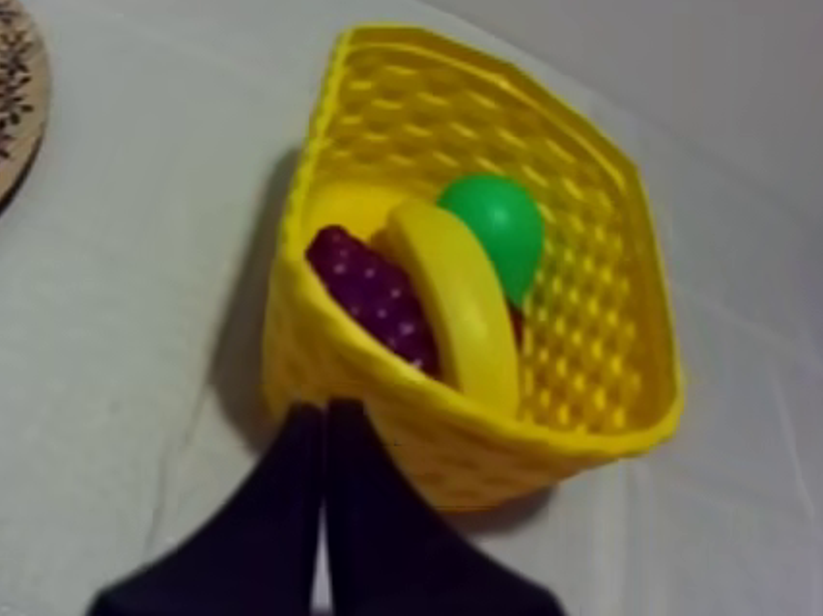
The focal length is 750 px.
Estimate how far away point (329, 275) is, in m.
0.335
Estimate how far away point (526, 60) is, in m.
0.642
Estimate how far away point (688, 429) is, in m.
0.434
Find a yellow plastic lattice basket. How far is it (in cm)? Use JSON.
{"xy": [563, 443], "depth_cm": 24.4}
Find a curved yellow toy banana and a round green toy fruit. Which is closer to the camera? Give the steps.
Curved yellow toy banana: at (458, 306), depth ≈ 32.6 cm
Round green toy fruit: at (493, 224), depth ≈ 38.6 cm
Comparison: 32.6 < 38.6
Closer: curved yellow toy banana
